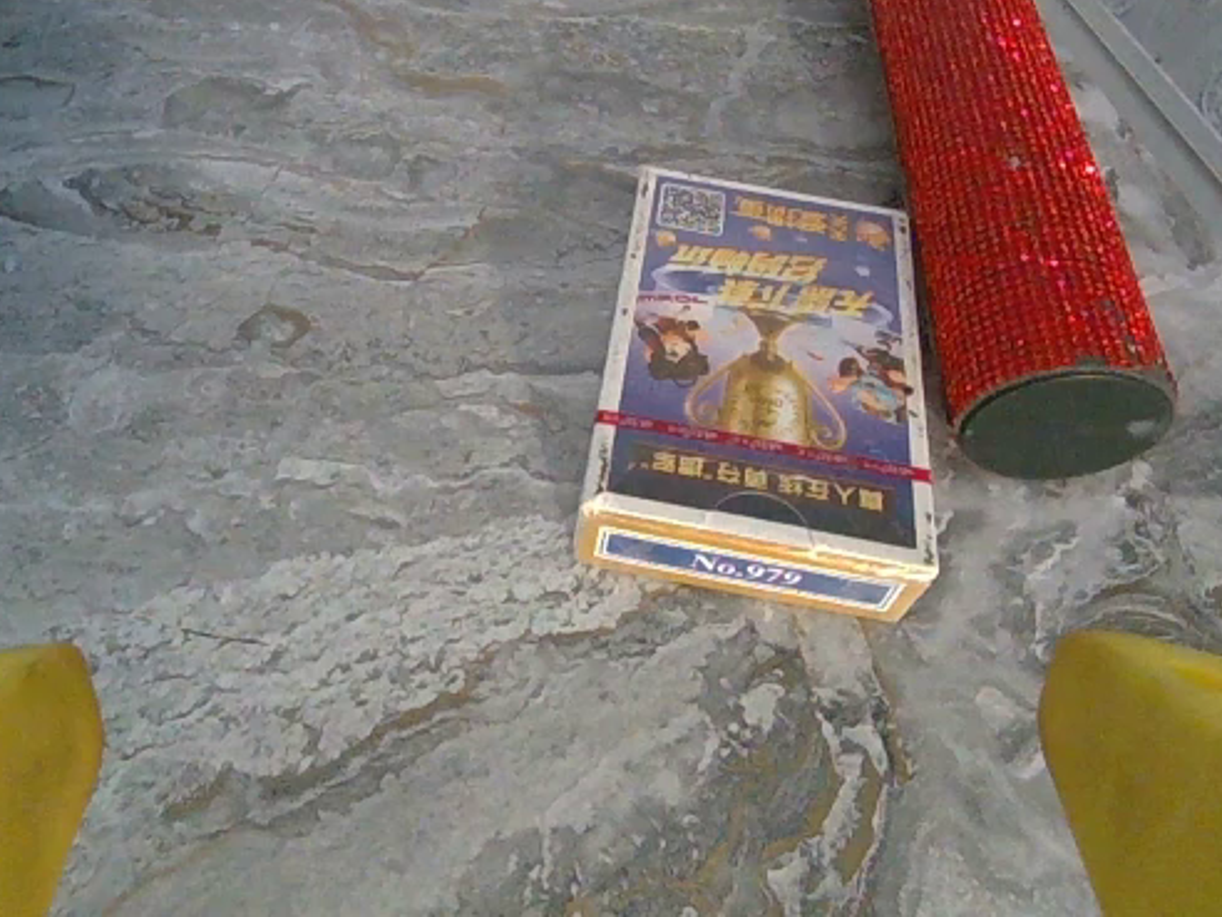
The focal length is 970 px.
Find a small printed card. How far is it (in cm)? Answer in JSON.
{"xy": [761, 443], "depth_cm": 17.1}
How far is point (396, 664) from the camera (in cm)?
16.0
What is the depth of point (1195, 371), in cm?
21.5
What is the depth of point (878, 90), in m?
0.273
